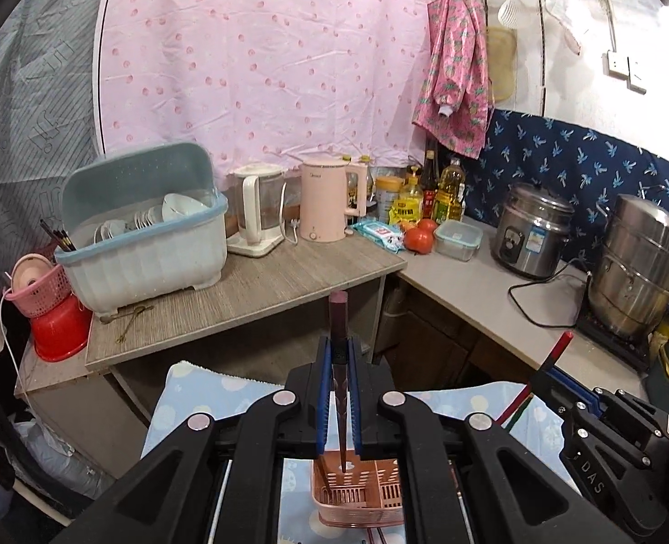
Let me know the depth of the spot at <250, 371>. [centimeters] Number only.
81.6
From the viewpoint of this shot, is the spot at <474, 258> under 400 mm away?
no
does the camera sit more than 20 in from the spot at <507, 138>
yes
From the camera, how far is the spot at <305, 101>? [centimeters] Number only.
76.0
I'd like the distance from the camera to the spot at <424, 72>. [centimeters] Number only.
86.7
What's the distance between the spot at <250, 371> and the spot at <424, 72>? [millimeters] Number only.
1275
